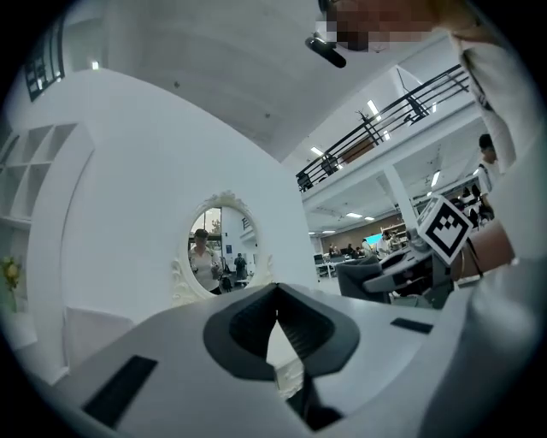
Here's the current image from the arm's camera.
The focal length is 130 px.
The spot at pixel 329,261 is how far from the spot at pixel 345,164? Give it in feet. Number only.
14.7
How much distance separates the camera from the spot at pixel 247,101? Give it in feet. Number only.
10.1
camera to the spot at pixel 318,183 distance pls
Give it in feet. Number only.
10.1
